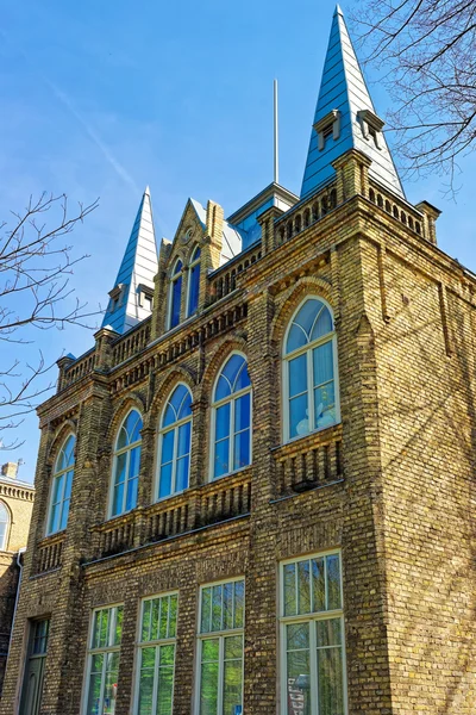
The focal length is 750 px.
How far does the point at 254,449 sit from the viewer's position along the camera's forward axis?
500 inches

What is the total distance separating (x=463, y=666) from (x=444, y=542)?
166cm

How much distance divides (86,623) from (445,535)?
334 inches

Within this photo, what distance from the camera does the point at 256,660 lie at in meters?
11.0

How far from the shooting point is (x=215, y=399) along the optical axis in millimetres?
14898

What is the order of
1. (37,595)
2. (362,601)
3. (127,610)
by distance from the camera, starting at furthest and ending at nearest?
(37,595) → (127,610) → (362,601)

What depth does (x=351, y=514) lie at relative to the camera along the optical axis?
10.4 meters

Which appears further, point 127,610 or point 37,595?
point 37,595

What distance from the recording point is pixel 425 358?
481 inches

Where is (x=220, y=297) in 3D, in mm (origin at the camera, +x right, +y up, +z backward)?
(-365, 1272, -15867)

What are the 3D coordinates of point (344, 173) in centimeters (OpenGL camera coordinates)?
(181, 313, -1275)

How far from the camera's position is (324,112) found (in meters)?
16.6

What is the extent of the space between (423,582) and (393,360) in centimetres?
329

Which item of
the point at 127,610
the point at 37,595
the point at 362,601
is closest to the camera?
the point at 362,601

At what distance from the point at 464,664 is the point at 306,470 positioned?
137 inches

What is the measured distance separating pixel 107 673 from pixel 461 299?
9.90 m

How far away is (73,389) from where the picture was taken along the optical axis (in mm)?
19188

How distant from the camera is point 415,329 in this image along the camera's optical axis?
484 inches

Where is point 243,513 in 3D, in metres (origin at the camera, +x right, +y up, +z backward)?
(0.09, -2.66, -12.84)

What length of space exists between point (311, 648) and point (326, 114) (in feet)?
35.6

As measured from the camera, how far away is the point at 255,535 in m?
11.9

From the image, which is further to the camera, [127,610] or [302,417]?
[127,610]

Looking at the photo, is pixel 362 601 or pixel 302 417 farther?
pixel 302 417
